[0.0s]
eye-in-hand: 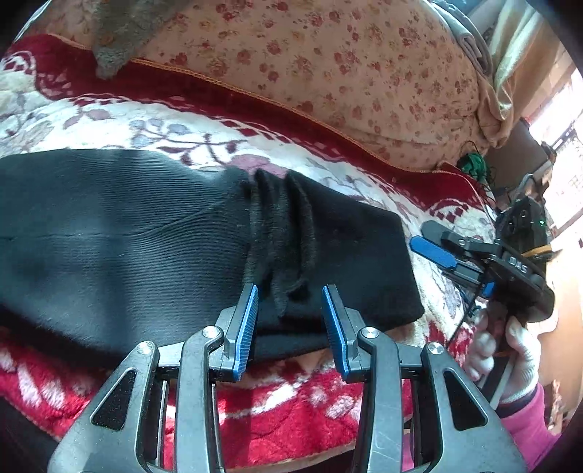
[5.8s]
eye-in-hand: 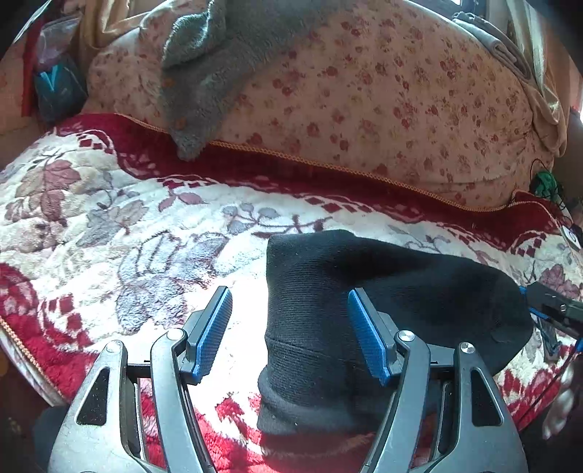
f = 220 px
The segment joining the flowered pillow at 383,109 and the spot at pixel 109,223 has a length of 54.9 cm.
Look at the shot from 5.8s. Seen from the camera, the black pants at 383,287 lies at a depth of 15.5 cm.
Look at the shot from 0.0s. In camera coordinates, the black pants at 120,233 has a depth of 10.4 cm.
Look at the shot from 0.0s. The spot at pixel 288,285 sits 14.2 cm from the camera.
